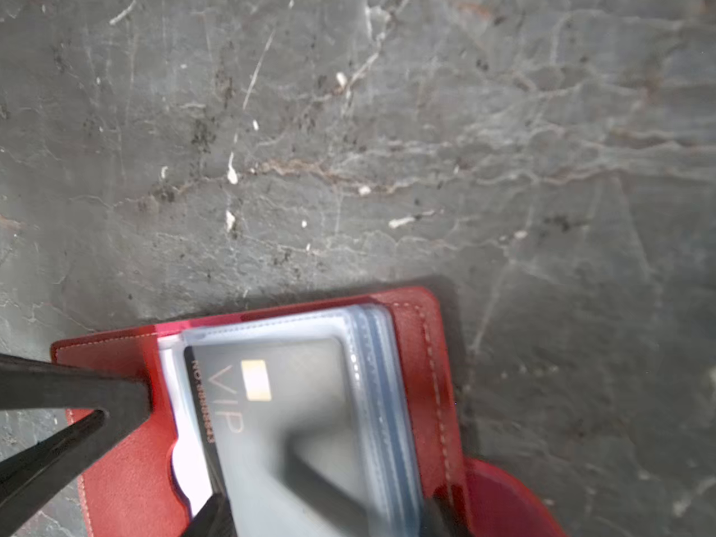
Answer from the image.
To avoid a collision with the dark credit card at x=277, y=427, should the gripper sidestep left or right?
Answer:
right
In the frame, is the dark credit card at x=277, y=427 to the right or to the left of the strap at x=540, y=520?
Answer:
left
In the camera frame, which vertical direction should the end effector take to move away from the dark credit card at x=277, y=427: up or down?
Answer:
down
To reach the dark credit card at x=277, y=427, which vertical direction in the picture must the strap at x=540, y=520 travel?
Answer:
up
